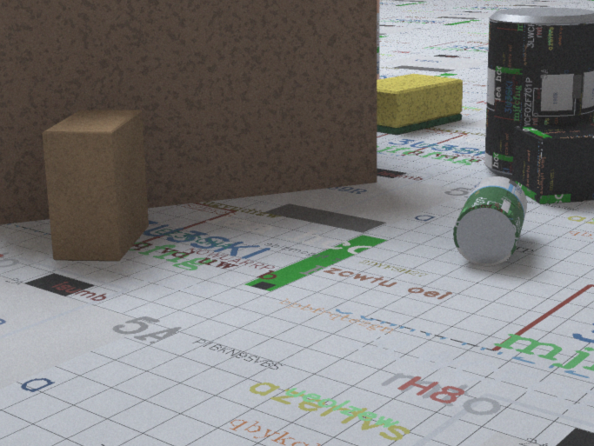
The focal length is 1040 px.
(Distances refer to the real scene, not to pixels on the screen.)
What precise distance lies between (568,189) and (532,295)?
172 millimetres

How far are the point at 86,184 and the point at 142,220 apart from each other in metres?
0.06

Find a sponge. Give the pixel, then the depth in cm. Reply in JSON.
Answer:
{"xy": [417, 103], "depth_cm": 86.5}

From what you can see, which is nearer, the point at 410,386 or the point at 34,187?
the point at 410,386

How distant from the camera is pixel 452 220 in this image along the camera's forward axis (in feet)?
2.02

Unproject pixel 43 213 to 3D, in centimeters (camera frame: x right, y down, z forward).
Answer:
(-15.3, -0.6, 63.2)

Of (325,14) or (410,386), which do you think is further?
(325,14)

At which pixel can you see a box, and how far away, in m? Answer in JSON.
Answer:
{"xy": [96, 184], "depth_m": 0.542}

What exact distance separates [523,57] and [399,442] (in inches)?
15.18

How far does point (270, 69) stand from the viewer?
0.66 m

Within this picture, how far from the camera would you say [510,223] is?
0.52 meters

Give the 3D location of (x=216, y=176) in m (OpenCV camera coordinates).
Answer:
(-0.052, -0.030, 0.664)

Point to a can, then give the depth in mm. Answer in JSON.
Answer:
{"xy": [538, 74], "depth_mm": 676}

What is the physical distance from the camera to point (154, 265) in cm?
54.5

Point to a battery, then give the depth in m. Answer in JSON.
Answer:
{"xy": [490, 222], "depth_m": 0.526}

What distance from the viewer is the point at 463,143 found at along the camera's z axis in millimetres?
819

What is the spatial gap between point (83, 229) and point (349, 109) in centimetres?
21.5

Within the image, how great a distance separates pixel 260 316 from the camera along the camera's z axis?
47.2cm

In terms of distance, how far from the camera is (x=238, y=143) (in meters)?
0.66

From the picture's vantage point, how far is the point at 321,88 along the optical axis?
674mm
